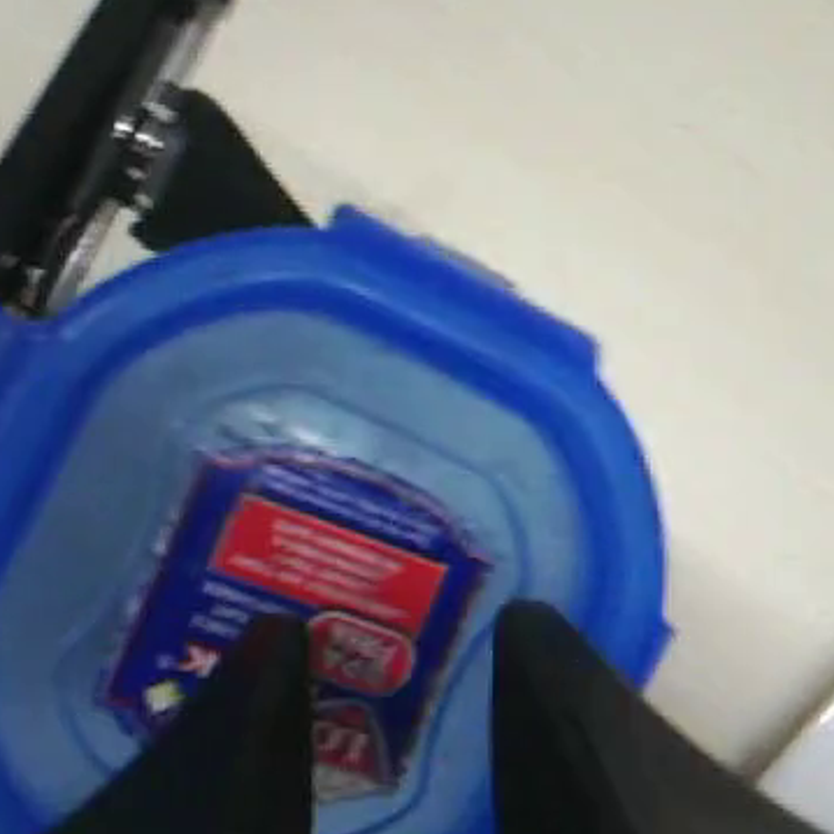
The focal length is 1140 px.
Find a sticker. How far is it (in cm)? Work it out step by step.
Pixel: (300, 533)
Edges: (158, 562), (440, 676)
Size in the image = √((440 - 158)² + (676 - 562)²) = 304 px
Physical size ≈ 3.3 cm
Depth = focal length · physical size / size in the image = 1140 · 3.3 / 304 = 12.4 cm
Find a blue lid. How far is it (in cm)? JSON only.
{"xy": [321, 426], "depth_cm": 12.4}
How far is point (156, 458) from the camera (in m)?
0.124
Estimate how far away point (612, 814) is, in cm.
7.5
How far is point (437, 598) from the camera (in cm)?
12.5
